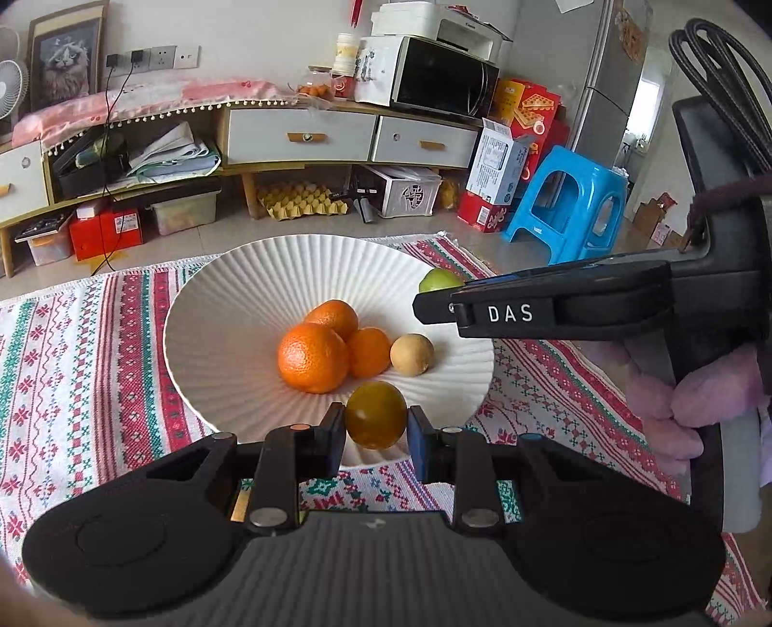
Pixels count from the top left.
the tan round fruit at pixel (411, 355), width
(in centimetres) 2.8 cm
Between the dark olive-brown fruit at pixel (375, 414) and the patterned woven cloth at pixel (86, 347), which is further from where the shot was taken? the patterned woven cloth
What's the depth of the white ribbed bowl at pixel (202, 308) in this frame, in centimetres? 22.1 cm
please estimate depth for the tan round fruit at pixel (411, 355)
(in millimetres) 218 mm
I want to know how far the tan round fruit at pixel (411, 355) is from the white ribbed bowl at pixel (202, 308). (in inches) 5.5 in
